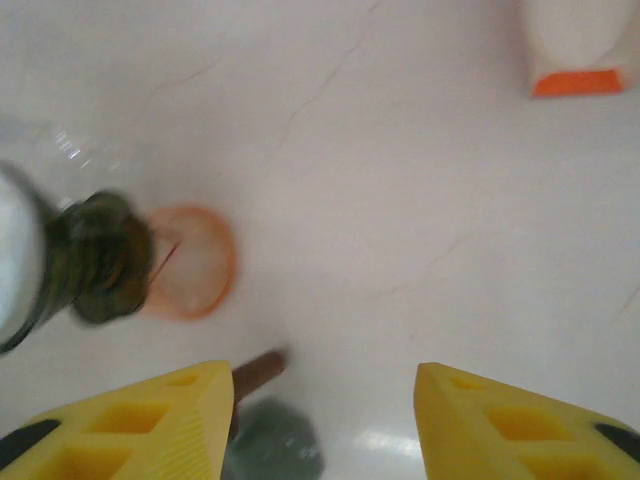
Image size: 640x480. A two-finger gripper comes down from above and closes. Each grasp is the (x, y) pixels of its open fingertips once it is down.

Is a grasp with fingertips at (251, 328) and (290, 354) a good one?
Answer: No

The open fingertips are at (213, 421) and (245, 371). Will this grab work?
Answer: No

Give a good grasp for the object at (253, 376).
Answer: [[247, 329], [280, 411]]

